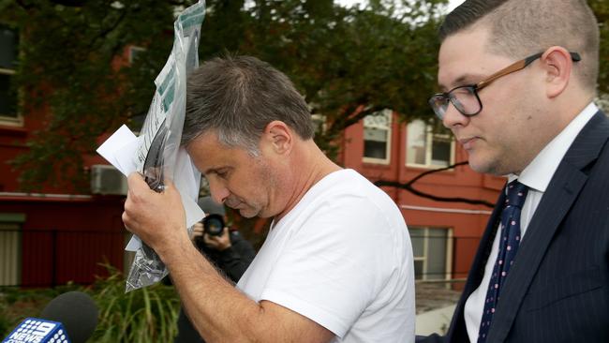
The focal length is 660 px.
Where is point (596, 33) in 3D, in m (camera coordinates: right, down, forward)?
(0.63, -0.30, 1.43)

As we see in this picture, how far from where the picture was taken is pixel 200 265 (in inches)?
59.4

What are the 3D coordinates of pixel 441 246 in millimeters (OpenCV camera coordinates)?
(3385, 1837, 16344)

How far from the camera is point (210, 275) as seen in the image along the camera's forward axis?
1491mm

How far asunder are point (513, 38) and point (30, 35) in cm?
726

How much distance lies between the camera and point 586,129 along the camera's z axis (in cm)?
136

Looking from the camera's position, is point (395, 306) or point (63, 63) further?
point (63, 63)

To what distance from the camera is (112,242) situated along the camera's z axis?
1130cm

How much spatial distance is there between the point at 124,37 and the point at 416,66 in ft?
10.9

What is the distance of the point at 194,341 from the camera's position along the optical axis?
3320 mm

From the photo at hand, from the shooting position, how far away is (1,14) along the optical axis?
6641 mm

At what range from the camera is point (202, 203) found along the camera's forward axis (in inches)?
143

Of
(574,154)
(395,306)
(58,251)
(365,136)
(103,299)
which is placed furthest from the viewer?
(365,136)

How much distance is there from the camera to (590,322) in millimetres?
1168

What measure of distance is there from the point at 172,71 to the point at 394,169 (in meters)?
13.9

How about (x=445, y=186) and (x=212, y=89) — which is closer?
(x=212, y=89)

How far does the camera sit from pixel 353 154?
14.1m

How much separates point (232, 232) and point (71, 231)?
7831mm

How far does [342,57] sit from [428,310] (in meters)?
3.00

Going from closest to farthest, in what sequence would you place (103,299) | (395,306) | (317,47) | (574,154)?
1. (574,154)
2. (395,306)
3. (103,299)
4. (317,47)

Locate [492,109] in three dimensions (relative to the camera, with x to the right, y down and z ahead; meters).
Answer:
(0.40, -0.13, 1.42)

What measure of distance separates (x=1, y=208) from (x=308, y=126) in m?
10.1

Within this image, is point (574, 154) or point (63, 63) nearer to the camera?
point (574, 154)
